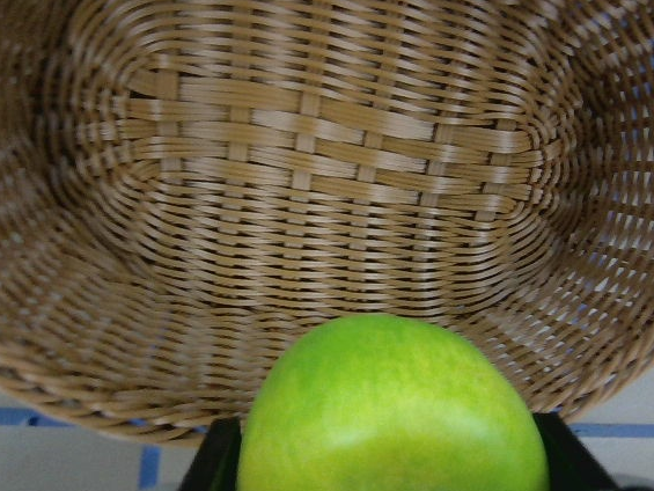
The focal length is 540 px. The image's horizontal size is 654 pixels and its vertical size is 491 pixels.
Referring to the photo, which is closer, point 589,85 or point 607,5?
point 607,5

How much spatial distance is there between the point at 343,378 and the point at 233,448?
0.033 m

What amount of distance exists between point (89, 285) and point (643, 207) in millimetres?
270

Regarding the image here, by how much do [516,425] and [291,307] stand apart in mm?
153

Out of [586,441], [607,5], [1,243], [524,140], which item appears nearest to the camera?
[1,243]

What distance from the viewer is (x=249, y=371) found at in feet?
0.796

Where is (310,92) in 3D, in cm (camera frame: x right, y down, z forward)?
(-0.7, -7.0, 24.4)

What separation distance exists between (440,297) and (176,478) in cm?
17.4

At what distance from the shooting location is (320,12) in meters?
0.237

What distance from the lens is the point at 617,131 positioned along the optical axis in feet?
0.900

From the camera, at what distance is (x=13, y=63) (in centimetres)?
21.3

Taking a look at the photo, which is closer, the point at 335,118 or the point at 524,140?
the point at 335,118

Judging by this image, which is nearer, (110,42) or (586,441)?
(110,42)

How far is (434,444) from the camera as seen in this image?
134 millimetres

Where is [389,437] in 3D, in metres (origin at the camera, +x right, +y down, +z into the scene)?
(0.016, 0.048, 0.133)

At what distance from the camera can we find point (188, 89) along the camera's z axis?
236 millimetres

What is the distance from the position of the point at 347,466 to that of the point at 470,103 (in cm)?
19.1

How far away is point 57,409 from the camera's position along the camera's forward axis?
194 millimetres

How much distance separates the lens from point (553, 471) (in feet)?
0.427

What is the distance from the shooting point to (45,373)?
0.195 m

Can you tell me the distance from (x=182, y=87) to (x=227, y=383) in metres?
0.130

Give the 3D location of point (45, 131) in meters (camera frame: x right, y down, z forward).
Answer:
(-0.119, -0.048, 0.230)

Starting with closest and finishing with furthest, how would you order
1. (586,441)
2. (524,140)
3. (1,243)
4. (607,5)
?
(1,243) → (607,5) → (524,140) → (586,441)
